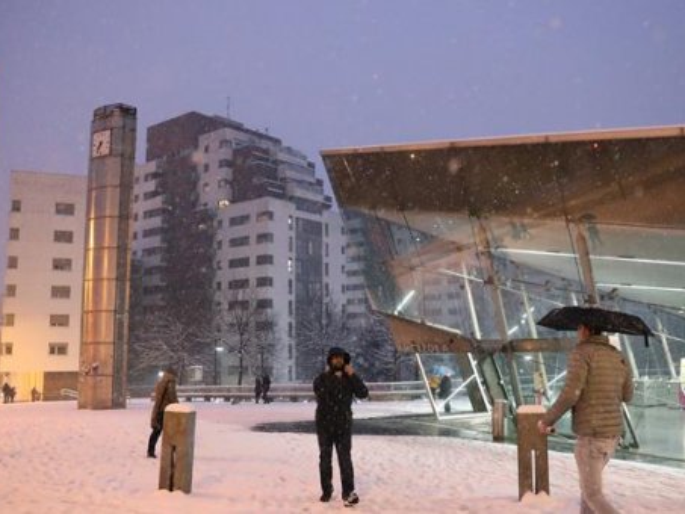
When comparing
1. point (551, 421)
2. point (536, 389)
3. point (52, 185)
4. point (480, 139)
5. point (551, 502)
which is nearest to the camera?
point (551, 421)

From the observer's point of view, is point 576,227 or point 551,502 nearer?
point 551,502

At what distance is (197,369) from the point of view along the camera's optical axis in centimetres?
7180

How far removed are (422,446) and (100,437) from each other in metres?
7.21

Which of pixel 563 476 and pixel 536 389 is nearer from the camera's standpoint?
pixel 563 476

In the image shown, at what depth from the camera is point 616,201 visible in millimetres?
14610

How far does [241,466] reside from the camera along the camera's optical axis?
11972mm

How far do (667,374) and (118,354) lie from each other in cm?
2131

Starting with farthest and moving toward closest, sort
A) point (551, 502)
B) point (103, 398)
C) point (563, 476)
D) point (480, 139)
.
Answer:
point (103, 398) > point (480, 139) > point (563, 476) > point (551, 502)

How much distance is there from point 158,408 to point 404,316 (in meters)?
10.7

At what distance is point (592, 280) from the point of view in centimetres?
1633

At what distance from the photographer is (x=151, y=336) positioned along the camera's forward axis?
80.0m

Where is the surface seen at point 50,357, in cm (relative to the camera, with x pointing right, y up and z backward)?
(-2697, -930, -6897)

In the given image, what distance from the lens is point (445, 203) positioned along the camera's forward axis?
19120 millimetres

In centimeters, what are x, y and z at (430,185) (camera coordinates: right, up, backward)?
(223, 182, -1866)

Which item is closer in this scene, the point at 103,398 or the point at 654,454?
the point at 654,454

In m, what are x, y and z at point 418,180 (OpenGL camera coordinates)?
(1.94, 1.96, -18.84)

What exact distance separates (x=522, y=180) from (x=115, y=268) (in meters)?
20.6

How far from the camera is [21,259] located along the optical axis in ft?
234

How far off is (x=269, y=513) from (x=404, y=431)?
12.0 metres

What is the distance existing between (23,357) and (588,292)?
62843 millimetres

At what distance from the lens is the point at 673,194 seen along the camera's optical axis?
43.0 ft

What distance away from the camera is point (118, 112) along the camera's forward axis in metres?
32.9
